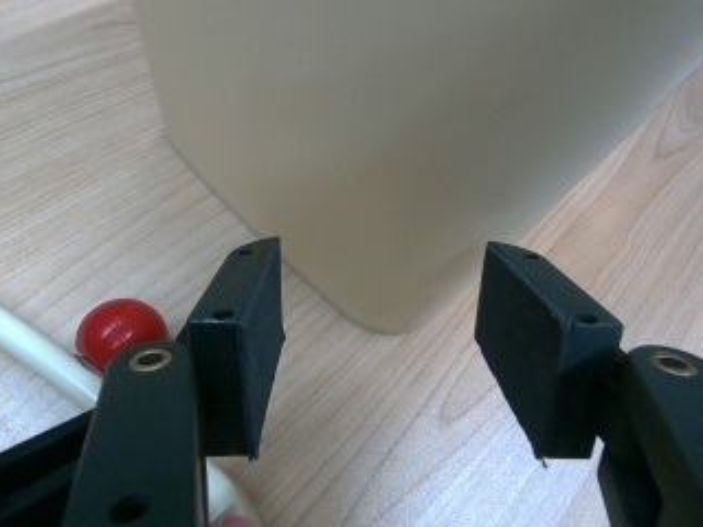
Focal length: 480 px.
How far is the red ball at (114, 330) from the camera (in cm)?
13.0
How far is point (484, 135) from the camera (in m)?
0.079
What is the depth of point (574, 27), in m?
0.067
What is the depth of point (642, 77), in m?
0.074
